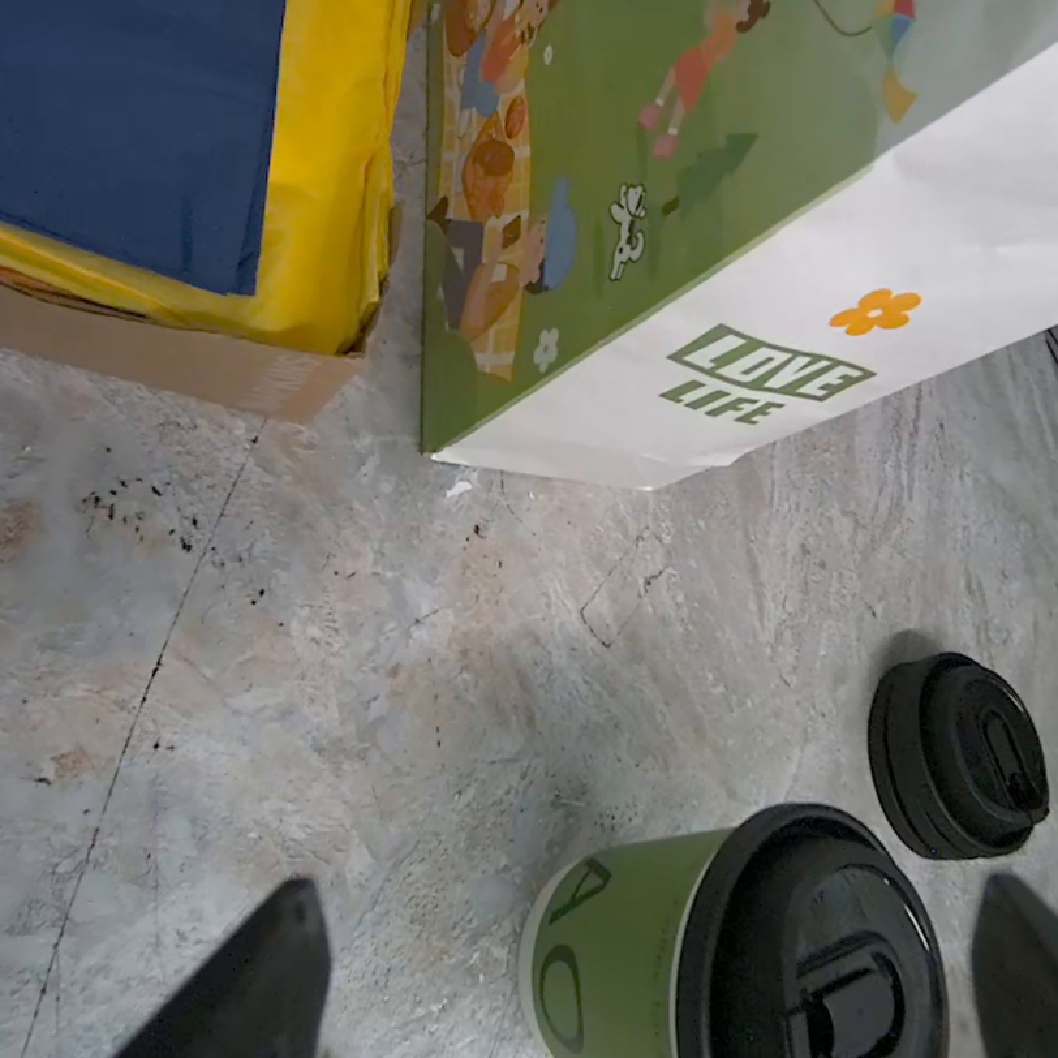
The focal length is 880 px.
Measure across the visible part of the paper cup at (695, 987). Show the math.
Actual size ≈ 13.0 cm
Edges: (520, 987), (943, 987)
Size in pixels = 943 − 520 = 423 px
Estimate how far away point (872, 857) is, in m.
0.238
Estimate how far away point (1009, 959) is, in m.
0.085
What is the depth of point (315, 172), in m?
0.301
